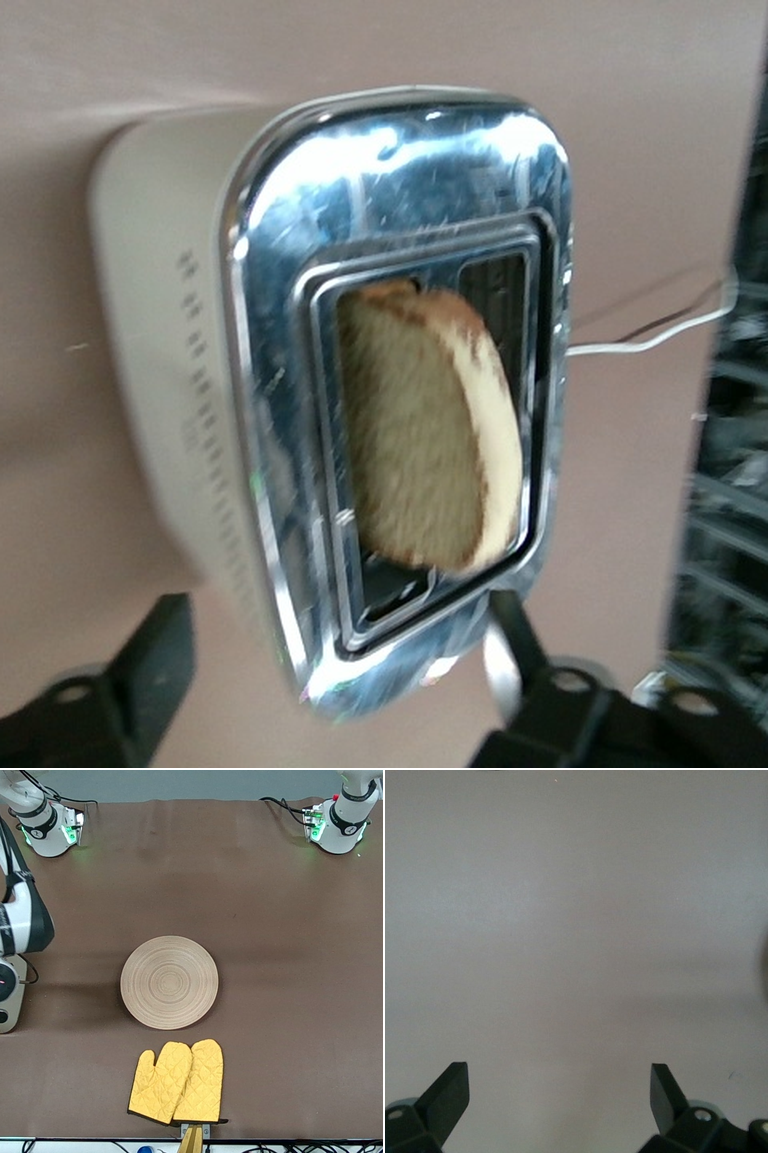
extra camera distance pixel x=642, y=210 compared to the bread near x=426, y=423 (mm): 388
depth reading for pixel x=60, y=167 (mm): 290
range pixel x=183, y=170 to the bread near x=426, y=423 (mm): 112
lens-to-pixel x=183, y=170 distance (mm): 198
pixel x=593, y=269 observed depth (mm): 562
pixel x=562, y=301 depth from viewpoint (mm): 261
